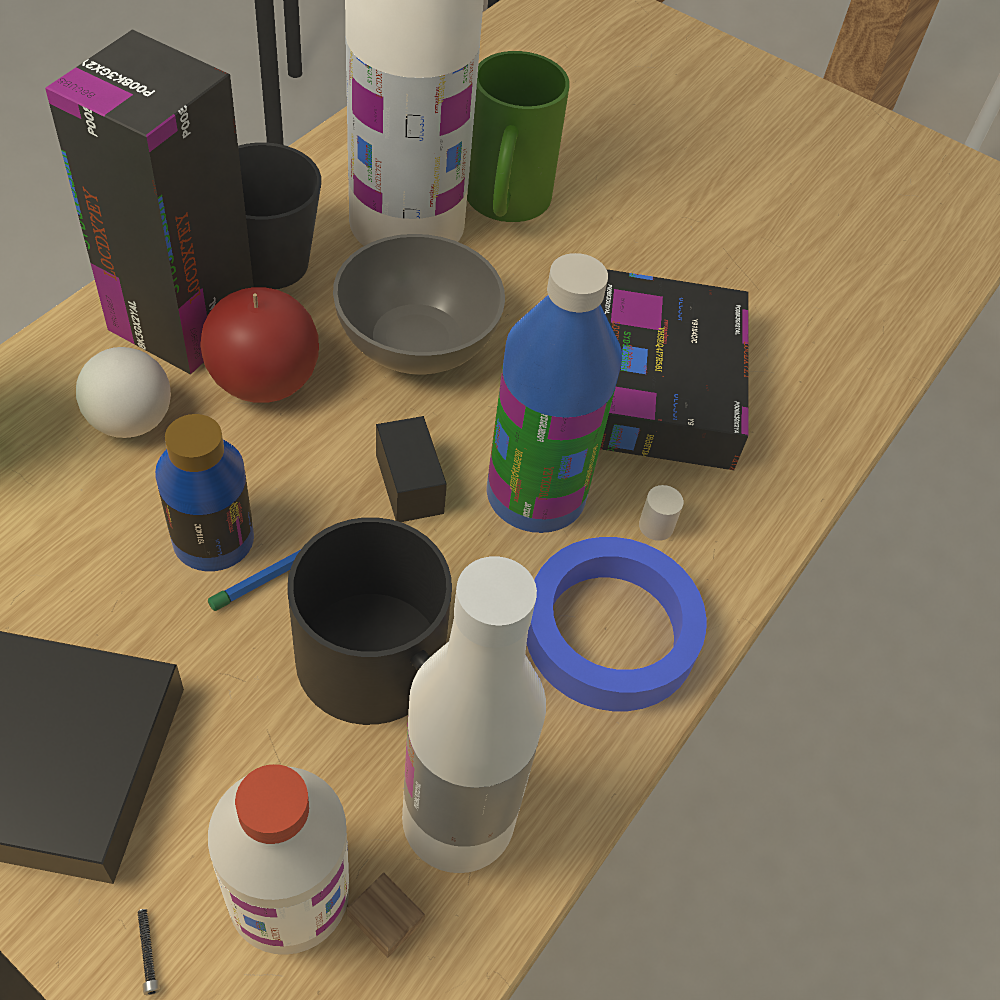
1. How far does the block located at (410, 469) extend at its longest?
2.5 inches
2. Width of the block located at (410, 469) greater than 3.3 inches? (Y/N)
N
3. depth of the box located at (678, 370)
30.4 inches
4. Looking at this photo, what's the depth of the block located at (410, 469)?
28.0 inches
